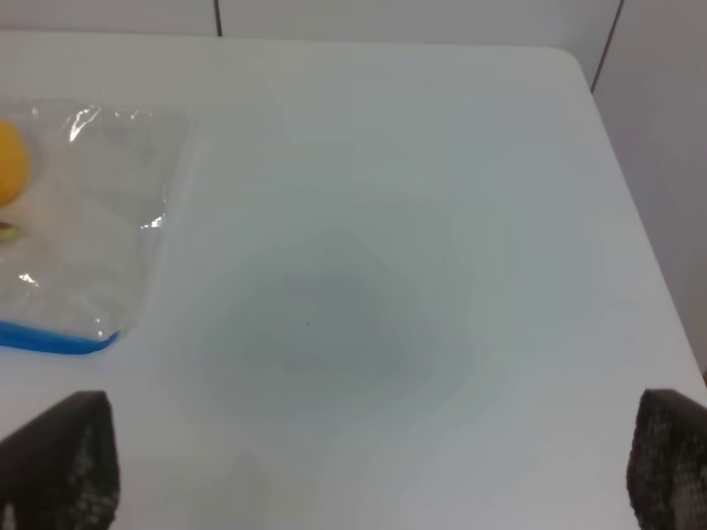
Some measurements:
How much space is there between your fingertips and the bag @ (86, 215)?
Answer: Approx. 43.9 centimeters.
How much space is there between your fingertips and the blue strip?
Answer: Approx. 37.1 centimeters.
